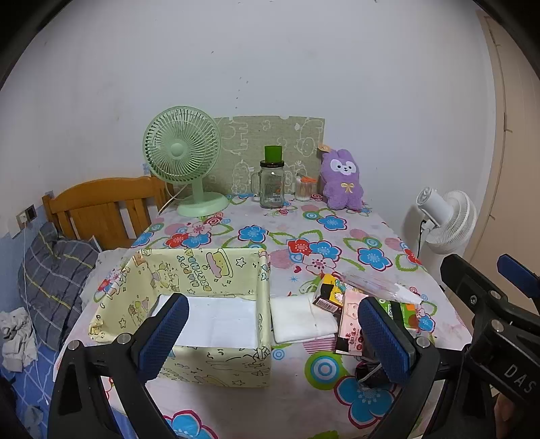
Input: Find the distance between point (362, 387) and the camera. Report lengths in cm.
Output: 18.5 cm
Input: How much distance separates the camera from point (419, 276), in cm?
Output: 35.2 cm
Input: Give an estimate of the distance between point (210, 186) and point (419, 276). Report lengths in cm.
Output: 71.4 cm
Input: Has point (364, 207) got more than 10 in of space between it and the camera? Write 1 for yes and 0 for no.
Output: 1
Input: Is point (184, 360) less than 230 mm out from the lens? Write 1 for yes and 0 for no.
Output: 1
